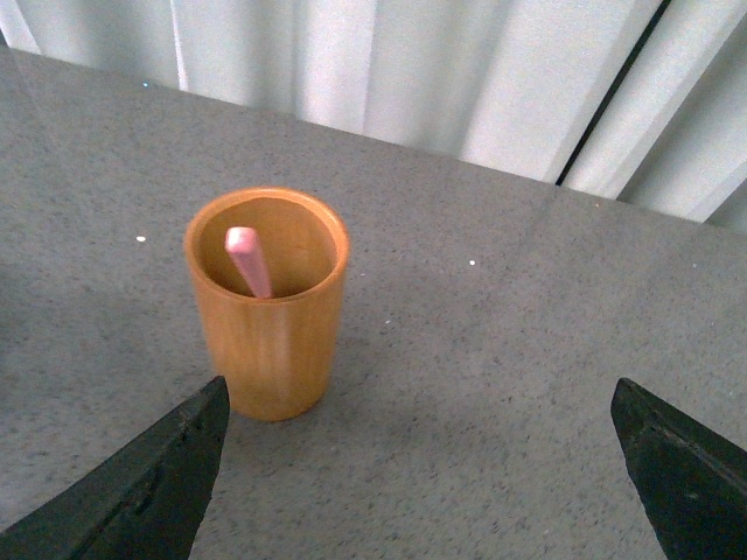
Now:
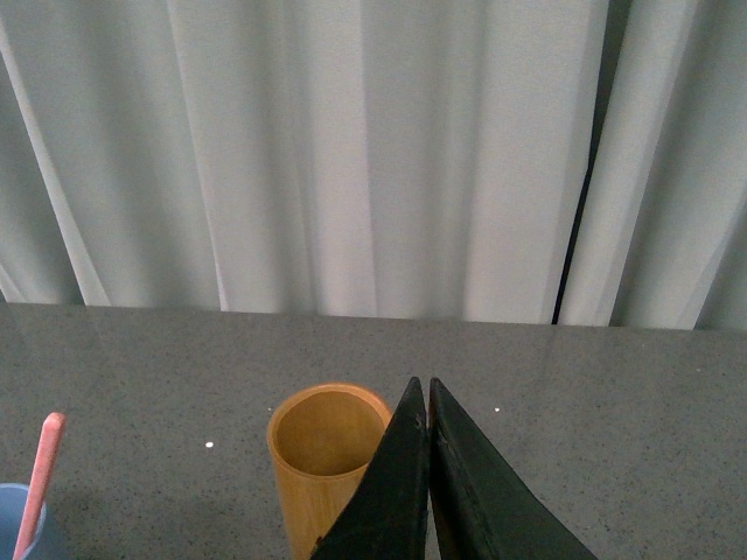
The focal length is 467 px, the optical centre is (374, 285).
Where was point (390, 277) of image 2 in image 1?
[387, 87]
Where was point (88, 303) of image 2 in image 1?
[11, 45]
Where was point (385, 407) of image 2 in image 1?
[343, 232]
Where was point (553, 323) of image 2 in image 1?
[557, 184]
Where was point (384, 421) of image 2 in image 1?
[338, 248]
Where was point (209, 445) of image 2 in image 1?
[141, 239]
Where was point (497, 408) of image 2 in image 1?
[473, 262]
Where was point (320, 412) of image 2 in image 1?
[263, 221]
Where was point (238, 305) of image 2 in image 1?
[201, 86]
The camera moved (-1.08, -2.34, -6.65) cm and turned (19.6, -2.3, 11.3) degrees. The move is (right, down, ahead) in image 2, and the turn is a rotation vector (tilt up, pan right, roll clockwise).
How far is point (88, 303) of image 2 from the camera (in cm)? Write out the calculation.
Same point in image 1: (11, 45)
Lens distortion: small
Without the rotation = (11, 45) rotated by (-19.6, 2.3, -11.3) degrees = (47, 289)
Parallax in x = 47 − 88 = -41 px
Pixels from centre = 47 − 374 = -327 px
Depth = (focal length × move right − pixels from centre × move ahead) / parallax = (467 × (-1.08) − (-327) × (-6.65)) / (-41) = (-504.36 − 2174.55) / (-41) = -2678.91 / (-41) = 65.3 cm
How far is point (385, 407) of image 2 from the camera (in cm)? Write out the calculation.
Same point in image 1: (343, 232)
Lens distortion: small
Without the rotation = (343, 232) rotated by (-19.6, 2.3, -11.3) degrees = (367, 398)
Parallax in x = 367 − 385 = -18 px
Pixels from centre = 367 − 374 = -7 px
Depth = (focal length × move right − pixels from centre × move ahead) / parallax = (467 × (-1.08) − (-7) × (-6.65)) / (-18) = (-504.36 − 46.55) / (-18) = -550.91 / (-18) = 30.6 cm
